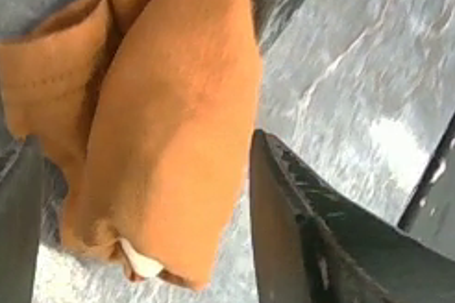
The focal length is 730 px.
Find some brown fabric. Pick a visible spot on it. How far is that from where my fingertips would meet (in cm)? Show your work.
Where the fingertips would meet: at (146, 154), depth ≈ 14.9 cm
Brown fabric: at (134, 84), depth ≈ 17.4 cm
Forward = object depth - fingertip depth = 17.4 - 14.9 = 2.5 cm
Right of the fingertips ≈ -0.3 cm
Down from the fingertips ≈ -1.4 cm
Straight-line distance = √(forward² + right² + down²) = √(2.5² + (-0.3)² + (-1.4)²) = 2.9 cm
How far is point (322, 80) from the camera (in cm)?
27.7
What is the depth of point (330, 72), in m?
0.280
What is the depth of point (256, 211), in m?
0.137
